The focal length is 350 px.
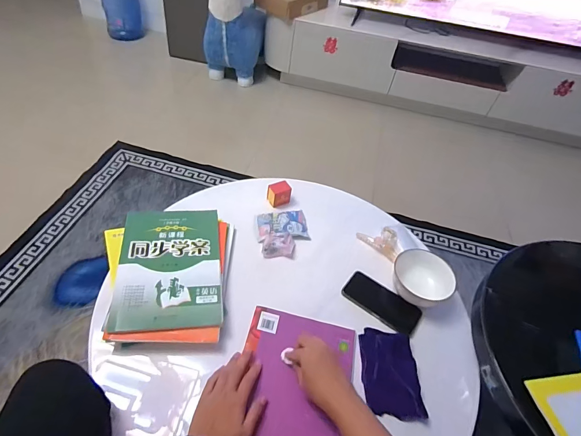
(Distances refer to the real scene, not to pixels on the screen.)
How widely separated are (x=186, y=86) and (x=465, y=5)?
5.428 ft

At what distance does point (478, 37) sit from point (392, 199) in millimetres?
1055

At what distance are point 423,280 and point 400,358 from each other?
193mm

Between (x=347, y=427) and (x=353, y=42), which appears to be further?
(x=353, y=42)

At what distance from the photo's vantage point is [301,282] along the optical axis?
80.8 centimetres

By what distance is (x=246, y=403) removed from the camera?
1.948 feet

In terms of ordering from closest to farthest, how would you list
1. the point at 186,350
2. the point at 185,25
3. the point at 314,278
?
1. the point at 186,350
2. the point at 314,278
3. the point at 185,25

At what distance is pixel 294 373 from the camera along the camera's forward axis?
0.648 meters

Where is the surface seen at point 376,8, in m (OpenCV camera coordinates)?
(0.467, -1.144, 1.964)

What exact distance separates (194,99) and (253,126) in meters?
0.439

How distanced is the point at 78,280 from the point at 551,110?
7.928ft

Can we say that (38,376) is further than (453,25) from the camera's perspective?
No

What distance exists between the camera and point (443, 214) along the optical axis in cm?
177.6

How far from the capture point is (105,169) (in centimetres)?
153.8

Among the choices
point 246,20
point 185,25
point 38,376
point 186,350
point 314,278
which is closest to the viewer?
point 38,376

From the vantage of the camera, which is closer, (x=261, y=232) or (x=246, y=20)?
(x=261, y=232)

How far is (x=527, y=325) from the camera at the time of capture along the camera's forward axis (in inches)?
28.08

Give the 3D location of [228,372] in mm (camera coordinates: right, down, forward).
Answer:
(-112, 274, 619)

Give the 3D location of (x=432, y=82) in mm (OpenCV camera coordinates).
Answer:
(796, -763, 2049)

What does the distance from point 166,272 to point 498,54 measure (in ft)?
6.948

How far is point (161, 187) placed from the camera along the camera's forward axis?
1526mm

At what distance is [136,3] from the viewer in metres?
2.332

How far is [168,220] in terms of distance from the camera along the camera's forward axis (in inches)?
31.84
